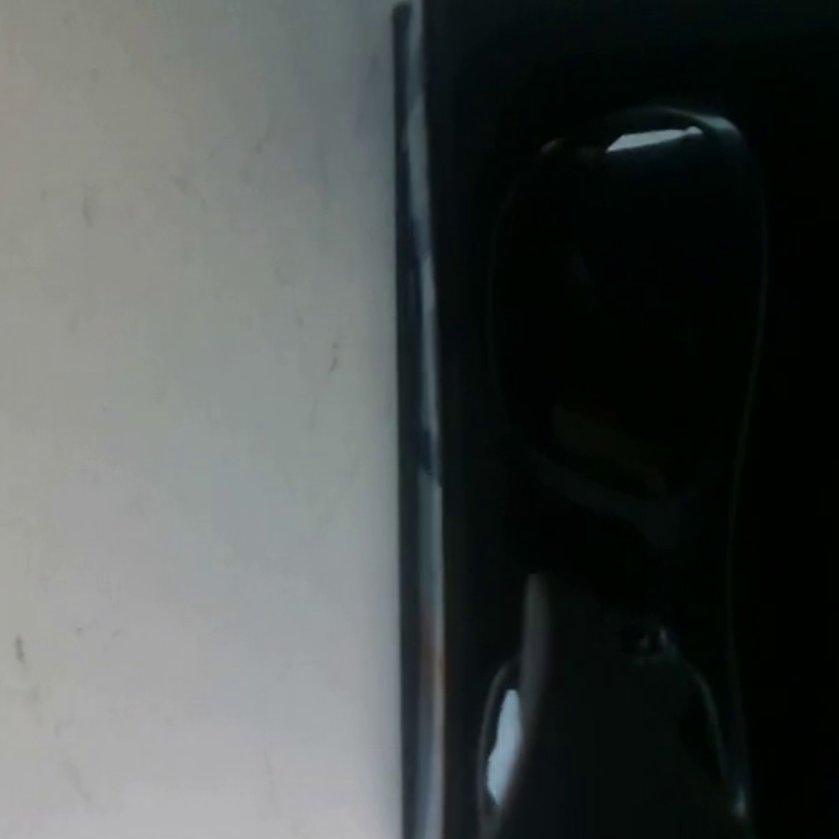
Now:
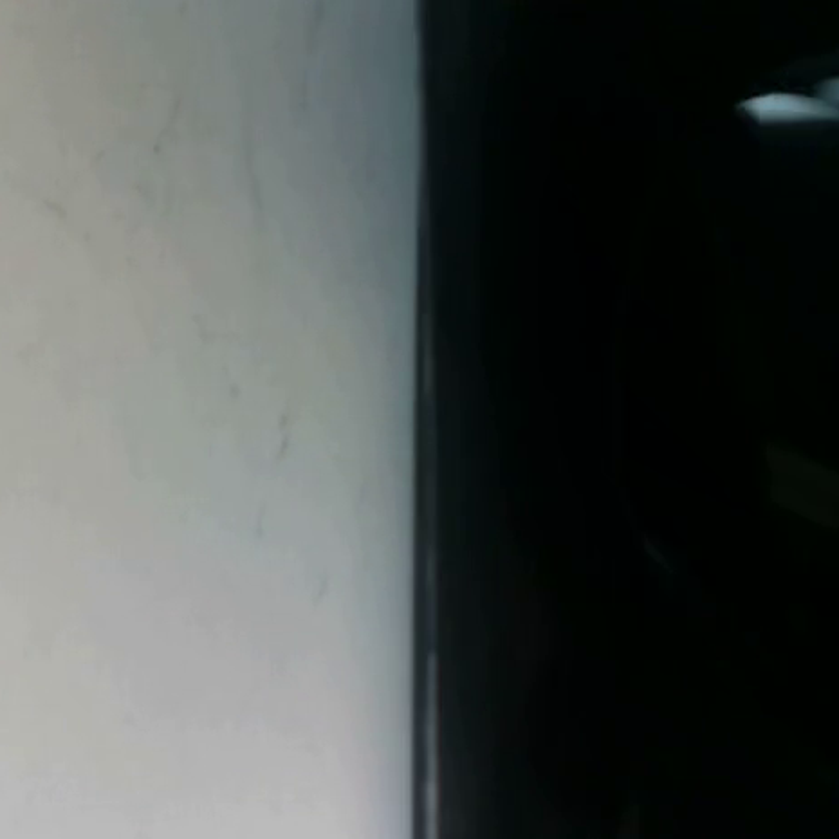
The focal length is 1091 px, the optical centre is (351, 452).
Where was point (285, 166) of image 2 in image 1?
[346, 168]
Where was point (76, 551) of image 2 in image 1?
[167, 437]
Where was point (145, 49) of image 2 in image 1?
[255, 81]
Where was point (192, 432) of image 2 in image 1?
[262, 351]
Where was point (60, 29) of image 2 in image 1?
[196, 62]
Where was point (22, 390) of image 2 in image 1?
[139, 314]
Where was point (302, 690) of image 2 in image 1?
[326, 547]
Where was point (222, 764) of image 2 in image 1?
[262, 604]
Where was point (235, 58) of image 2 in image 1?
[317, 93]
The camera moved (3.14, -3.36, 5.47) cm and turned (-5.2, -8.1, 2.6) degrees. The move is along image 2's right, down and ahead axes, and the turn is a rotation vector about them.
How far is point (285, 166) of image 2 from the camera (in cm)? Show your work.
In image 1: (346, 168)
Lens distortion: small
With the camera's turn undone = (346, 168) rotated by (5.2, 8.1, -2.6) degrees = (488, 53)
Disparity in x = 488 − 285 = 203 px
Pixels from centre = 488 − 351 = 137 px
Depth = (focal length × move right − pixels from centre × move ahead) / disparity = (1091 × 3.14 − 137 × 5.47) / 203 = (3425.74 − 749.39) / 203 = 2676.35 / 203 = 13.2 cm
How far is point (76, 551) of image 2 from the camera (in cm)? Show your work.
In image 1: (167, 437)
Lens distortion: small
With the camera's turn undone = (167, 437) rotated by (5.2, 8.1, -2.6) degrees = (320, 343)
Disparity in x = 320 − 76 = 244 px
Pixels from centre = 320 − 351 = -31 px
Depth = (focal length × move right − pixels from centre × move ahead) / disparity = (1091 × 3.14 − (-31) × 5.47) / 244 = (3425.74 − (-169.57)) / 244 = 3595.31 / 244 = 14.7 cm
